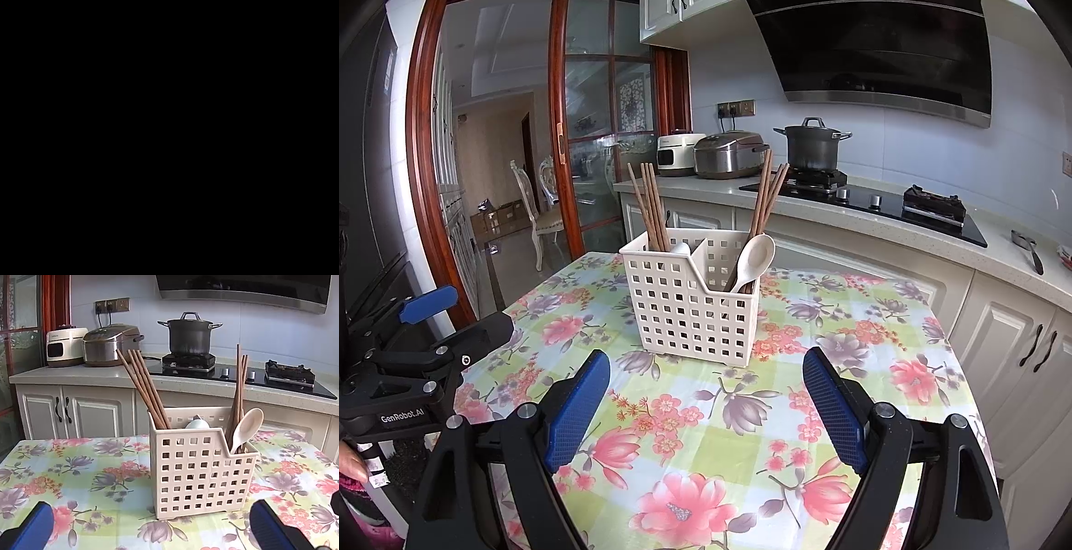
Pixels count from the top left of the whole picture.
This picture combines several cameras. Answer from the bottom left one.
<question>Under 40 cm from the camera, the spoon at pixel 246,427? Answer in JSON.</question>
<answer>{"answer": true}</answer>
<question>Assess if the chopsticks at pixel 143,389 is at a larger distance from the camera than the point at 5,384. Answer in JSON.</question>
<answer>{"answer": false}</answer>
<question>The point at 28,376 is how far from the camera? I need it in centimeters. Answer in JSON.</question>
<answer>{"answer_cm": 107.3}</answer>
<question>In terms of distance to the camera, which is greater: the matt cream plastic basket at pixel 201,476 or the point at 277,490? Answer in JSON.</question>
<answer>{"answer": "point at 277,490"}</answer>
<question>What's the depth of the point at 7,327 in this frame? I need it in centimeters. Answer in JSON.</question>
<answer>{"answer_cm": 119.4}</answer>
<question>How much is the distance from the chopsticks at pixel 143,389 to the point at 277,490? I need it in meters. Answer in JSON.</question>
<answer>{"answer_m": 0.306}</answer>
